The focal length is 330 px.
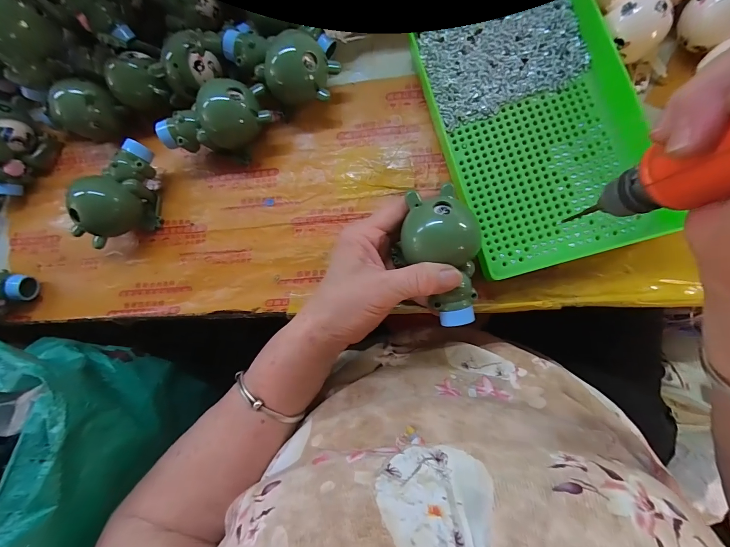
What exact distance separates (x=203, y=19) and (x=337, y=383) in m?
0.375

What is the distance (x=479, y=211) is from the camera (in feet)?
0.946

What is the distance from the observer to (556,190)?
0.919ft

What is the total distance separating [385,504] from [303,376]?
10.6 cm

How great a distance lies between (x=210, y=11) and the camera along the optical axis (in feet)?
1.067

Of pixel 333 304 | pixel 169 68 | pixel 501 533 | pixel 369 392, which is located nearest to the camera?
pixel 501 533

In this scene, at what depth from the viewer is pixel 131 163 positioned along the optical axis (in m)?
0.313

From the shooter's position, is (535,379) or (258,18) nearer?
(535,379)

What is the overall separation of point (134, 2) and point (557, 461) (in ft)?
1.765

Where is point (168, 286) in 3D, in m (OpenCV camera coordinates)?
(-0.200, 0.013, 0.335)

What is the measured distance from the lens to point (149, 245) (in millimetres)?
345

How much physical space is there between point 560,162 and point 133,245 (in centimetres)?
42.3

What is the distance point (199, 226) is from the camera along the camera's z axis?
0.337 m

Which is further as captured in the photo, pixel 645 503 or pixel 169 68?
pixel 169 68

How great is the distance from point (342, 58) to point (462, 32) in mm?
115

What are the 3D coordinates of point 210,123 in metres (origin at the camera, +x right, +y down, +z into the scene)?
(-0.140, -0.136, 0.296)

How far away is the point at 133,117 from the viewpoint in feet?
1.148

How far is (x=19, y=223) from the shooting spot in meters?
0.367

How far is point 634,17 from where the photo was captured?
0.258 metres

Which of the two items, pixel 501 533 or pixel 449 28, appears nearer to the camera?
pixel 501 533

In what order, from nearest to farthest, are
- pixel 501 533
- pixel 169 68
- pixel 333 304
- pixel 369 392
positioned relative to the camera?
pixel 501 533, pixel 333 304, pixel 369 392, pixel 169 68

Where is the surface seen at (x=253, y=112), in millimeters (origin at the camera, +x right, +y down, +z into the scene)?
(-101, -146, 298)

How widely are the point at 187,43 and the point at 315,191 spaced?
167 mm
